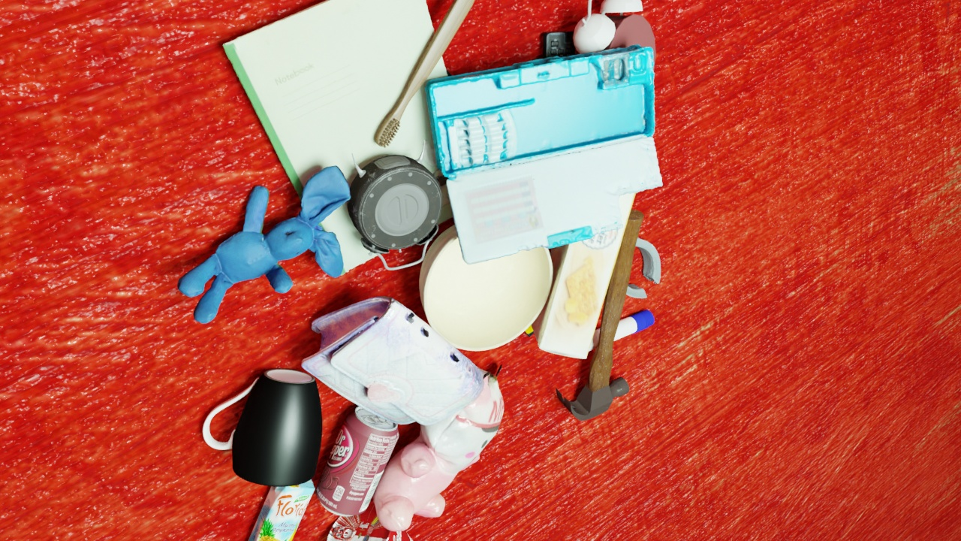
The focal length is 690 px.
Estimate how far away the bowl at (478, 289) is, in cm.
75.5
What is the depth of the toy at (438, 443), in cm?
81.3
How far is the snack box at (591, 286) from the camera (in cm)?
78.9
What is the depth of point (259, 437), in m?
0.658
